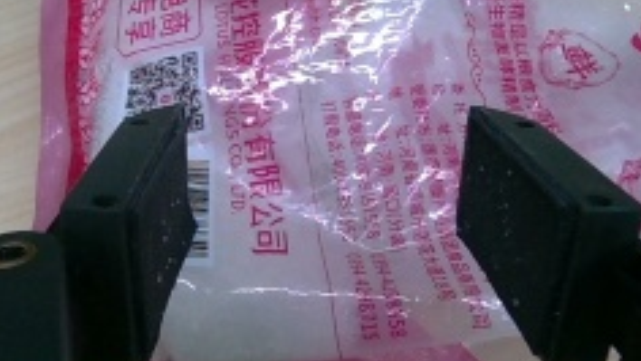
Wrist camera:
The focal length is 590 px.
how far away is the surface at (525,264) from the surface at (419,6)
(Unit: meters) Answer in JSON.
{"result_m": 0.078}
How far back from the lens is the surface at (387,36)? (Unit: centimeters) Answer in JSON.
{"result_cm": 14.0}
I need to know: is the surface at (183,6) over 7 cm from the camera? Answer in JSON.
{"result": true}
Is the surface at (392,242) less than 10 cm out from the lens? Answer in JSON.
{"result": false}
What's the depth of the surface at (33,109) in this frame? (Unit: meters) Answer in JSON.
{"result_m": 0.177}
